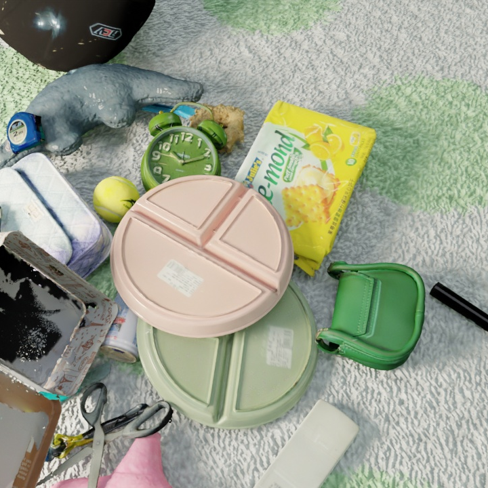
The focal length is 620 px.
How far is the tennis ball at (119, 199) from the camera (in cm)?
87.1
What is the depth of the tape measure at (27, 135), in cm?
88.0
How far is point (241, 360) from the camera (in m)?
0.745
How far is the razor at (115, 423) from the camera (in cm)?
73.5
